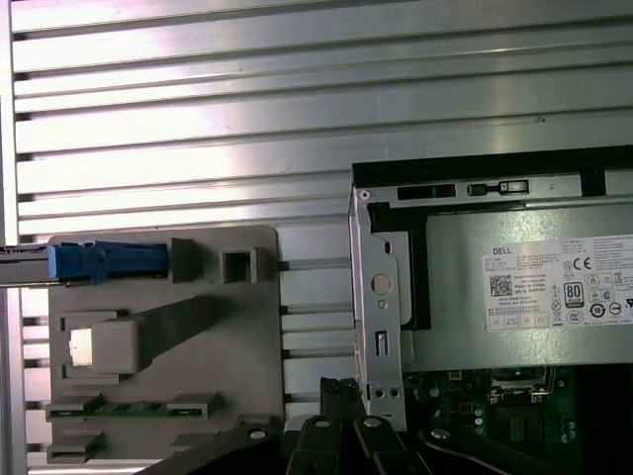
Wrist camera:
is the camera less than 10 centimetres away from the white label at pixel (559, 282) No
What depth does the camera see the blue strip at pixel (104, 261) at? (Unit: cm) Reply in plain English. Estimated at 23.5 centimetres.
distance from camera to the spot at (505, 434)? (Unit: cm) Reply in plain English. It's about 32.0 centimetres away.
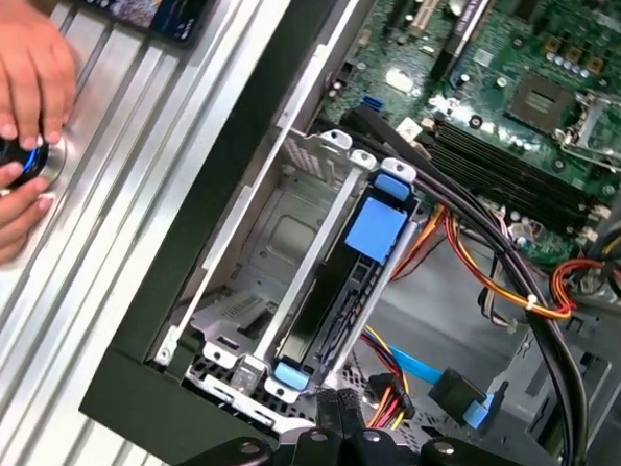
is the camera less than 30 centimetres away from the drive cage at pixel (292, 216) No
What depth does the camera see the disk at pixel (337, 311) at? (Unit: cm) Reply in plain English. Estimated at 20.6 centimetres.
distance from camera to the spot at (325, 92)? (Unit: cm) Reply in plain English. It's about 34.2 centimetres away.
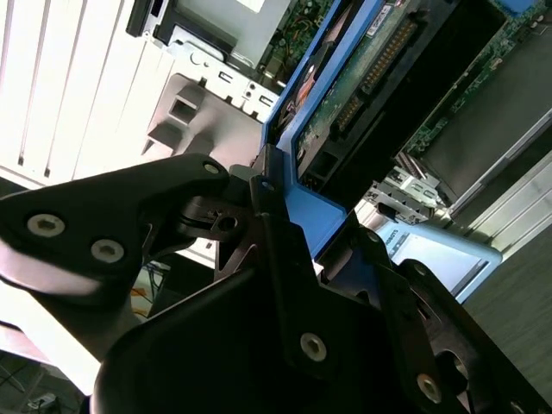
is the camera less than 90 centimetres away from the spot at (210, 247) Yes
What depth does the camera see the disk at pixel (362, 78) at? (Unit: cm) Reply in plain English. Estimated at 11.9 centimetres.
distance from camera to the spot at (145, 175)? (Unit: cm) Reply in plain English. It's about 9.2 centimetres away.
